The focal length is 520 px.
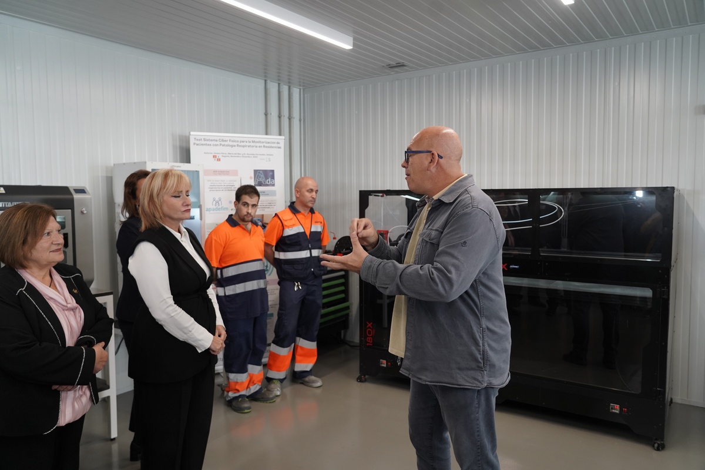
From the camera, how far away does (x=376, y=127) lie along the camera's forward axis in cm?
548

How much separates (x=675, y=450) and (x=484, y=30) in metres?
3.16

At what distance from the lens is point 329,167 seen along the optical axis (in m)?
5.83

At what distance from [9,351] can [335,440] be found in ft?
7.21

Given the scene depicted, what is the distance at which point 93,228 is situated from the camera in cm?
414

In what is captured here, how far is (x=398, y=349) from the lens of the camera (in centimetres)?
211

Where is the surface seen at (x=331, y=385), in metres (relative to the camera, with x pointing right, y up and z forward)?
(-0.18, -1.29, 4.49)

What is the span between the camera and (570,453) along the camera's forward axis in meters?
3.28

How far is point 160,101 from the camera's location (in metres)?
4.59

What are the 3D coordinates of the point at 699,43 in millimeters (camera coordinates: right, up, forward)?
(2549, 1405, 3844)

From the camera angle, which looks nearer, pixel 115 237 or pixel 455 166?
pixel 455 166

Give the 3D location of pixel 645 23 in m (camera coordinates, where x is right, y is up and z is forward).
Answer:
(2.12, 1.53, 3.79)

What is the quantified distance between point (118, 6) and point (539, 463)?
12.9 feet

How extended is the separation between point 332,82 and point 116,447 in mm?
4022

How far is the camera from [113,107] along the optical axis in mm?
4230

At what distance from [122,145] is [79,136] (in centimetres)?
35

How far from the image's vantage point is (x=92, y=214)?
3.94m

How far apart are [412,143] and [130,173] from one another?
265 cm

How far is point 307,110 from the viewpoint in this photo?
5996mm

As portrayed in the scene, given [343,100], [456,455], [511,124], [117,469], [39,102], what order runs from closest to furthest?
[456,455] < [117,469] < [39,102] < [511,124] < [343,100]

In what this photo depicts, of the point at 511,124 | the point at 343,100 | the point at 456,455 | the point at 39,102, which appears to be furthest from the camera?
the point at 343,100

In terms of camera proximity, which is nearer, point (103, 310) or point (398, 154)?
point (103, 310)
